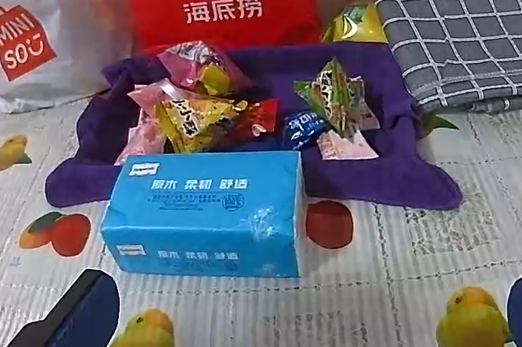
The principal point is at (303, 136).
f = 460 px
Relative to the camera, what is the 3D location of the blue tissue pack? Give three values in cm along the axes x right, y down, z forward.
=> [-6.2, 5.0, 32.3]
